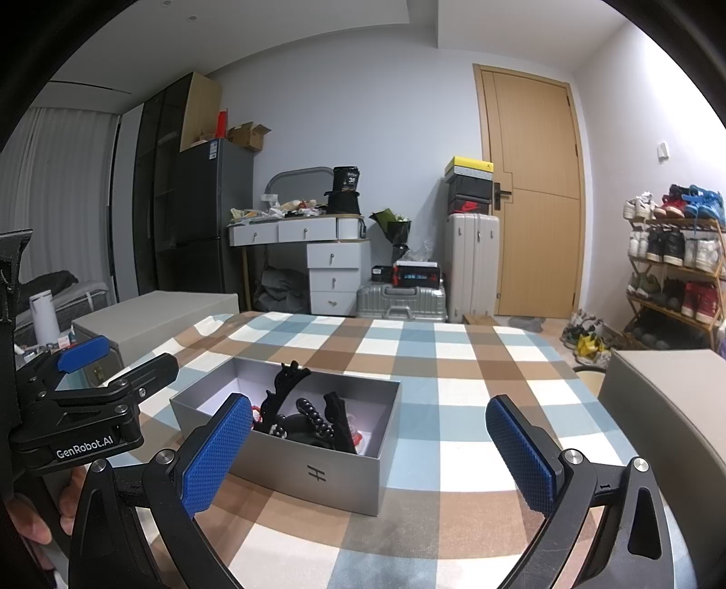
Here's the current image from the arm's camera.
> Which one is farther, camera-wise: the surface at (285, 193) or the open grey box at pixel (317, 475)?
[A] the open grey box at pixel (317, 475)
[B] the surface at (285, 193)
[B]
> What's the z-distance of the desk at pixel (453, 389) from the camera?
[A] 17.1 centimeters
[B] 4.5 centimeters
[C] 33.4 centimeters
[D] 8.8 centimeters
[C]
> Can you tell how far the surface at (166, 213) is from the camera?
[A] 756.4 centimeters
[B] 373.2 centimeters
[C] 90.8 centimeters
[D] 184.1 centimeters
[D]
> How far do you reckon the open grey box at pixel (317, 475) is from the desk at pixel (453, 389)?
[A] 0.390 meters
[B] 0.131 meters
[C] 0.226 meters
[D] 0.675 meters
[C]
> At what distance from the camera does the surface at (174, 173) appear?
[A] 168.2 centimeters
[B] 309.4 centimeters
[A]
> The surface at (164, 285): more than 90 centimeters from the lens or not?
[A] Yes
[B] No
[A]
